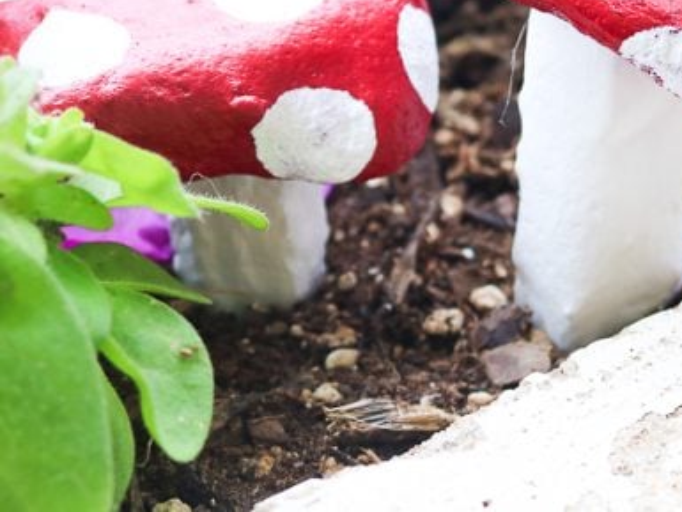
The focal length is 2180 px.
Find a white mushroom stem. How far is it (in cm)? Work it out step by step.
Location: (599, 185)
Opposite edges: (592, 39), (603, 333)
Apparent span = sqrt((603 - 592)**2 + (333 - 39)**2) = 294 px
Actual span ~ 7.6 cm
Distance from the camera = focal length * actual span / apparent span = 2180 * 7.6 / 294 = 56.4 cm
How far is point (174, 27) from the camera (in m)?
0.521
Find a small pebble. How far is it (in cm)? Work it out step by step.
Location: (514, 362)
Opposite edges: (484, 367), (550, 356)
Apparent span = sqrt((550 - 484)**2 + (367 - 356)**2) = 67 px
Actual span ~ 1.8 cm
Distance from the camera = focal length * actual span / apparent span = 2180 * 1.8 / 67 = 58.6 cm
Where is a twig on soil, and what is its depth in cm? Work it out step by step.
Location: (420, 227)
Opposite edges: (395, 305), (429, 144)
Apparent span = sqrt((429 - 395)**2 + (305 - 144)**2) = 165 px
Actual span ~ 4.7 cm
Distance from the camera = focal length * actual span / apparent span = 2180 * 4.7 / 165 = 62.1 cm
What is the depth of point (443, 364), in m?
0.587
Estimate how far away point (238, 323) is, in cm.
59.4
